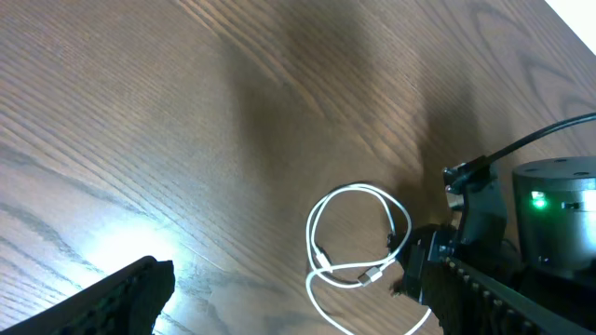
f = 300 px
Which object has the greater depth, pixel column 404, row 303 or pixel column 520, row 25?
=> pixel column 520, row 25
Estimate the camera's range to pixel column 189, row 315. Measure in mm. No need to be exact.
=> 296 mm
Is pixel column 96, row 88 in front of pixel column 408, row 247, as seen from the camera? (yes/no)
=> yes
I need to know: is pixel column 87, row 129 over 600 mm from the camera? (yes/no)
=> no
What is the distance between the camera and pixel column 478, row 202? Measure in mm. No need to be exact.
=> 267 mm
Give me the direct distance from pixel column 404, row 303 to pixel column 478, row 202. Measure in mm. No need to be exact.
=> 168 mm
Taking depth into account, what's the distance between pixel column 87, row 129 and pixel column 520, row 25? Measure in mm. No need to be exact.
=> 553 mm
